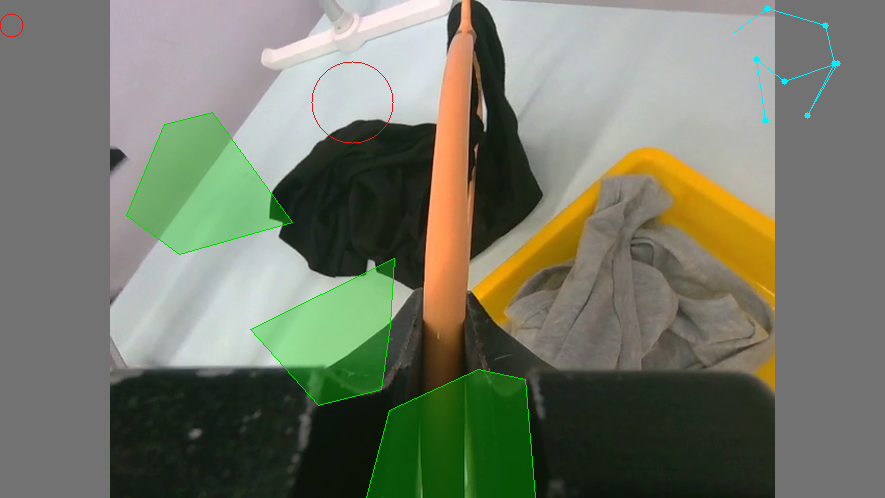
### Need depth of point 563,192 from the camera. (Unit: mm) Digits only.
392

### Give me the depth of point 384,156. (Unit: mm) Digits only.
454

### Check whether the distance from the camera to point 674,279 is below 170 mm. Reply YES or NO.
NO.

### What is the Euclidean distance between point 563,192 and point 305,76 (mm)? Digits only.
510

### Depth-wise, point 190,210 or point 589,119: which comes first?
point 589,119

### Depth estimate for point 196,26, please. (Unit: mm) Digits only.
661

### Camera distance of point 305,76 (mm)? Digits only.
677

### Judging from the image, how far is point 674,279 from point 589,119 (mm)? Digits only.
194

